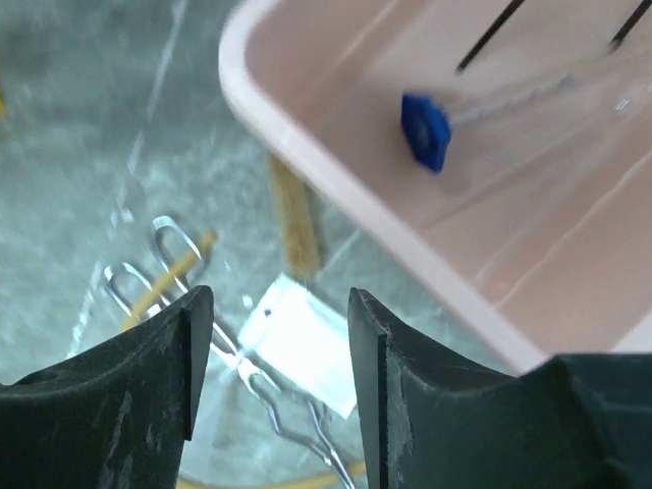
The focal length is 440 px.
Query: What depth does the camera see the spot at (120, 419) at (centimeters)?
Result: 7.2 centimetres
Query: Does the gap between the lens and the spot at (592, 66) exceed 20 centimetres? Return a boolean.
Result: true
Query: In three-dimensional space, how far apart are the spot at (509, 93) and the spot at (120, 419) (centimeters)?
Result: 32.7 centimetres
